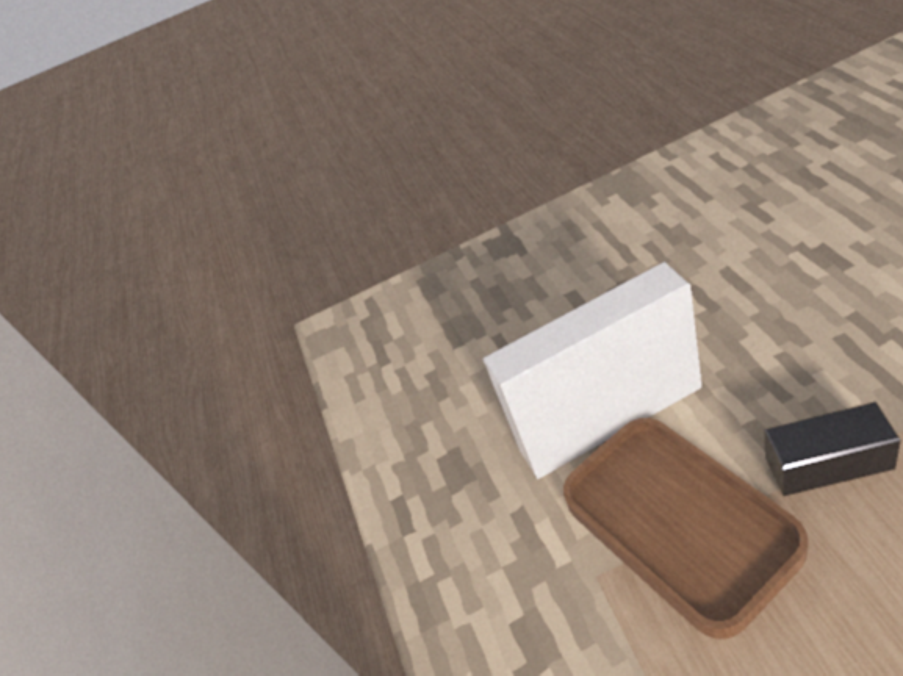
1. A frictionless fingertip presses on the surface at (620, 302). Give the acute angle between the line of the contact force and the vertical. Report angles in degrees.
0 degrees
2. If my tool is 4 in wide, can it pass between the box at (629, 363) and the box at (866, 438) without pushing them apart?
no
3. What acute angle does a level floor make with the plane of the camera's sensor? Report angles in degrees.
46 degrees
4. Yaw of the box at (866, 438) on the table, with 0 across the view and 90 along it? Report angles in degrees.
5 degrees
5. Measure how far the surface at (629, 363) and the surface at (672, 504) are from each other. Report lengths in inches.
3 in
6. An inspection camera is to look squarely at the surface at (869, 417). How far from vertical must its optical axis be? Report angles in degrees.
0 degrees
